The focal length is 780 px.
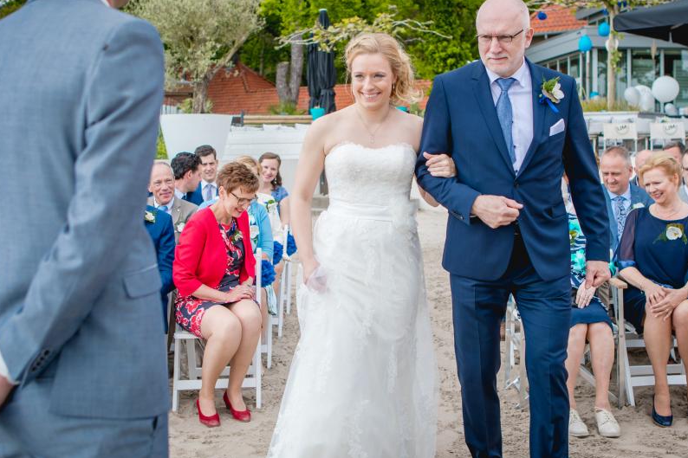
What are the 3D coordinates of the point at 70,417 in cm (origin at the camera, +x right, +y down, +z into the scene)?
(-50, 34, 146)

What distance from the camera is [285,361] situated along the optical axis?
6201 mm

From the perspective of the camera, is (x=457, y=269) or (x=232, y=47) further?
(x=232, y=47)

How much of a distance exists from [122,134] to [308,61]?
12935 mm

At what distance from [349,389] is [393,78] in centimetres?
146

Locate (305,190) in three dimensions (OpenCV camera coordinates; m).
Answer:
(-0.18, -0.18, 3.59)

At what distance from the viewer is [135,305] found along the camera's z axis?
1517 millimetres

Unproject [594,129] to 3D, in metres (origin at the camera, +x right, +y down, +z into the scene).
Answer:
(4.26, -1.69, 13.03)

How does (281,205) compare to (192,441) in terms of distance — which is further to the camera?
(281,205)

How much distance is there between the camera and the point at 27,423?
4.85 feet

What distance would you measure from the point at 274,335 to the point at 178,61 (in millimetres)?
25628

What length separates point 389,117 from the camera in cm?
373

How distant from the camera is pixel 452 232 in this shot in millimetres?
3377

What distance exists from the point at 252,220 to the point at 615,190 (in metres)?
2.59

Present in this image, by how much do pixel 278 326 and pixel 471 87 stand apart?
404 centimetres

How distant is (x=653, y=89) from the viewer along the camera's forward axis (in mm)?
14257

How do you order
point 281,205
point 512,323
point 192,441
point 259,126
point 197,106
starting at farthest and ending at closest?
point 197,106 > point 259,126 > point 281,205 > point 512,323 > point 192,441

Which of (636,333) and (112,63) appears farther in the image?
(636,333)

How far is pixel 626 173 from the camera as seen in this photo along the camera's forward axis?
17.3 feet

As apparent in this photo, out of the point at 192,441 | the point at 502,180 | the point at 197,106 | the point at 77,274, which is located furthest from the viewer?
the point at 197,106

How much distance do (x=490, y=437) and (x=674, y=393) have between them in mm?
2481

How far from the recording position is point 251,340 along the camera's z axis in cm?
502

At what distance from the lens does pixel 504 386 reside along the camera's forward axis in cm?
535
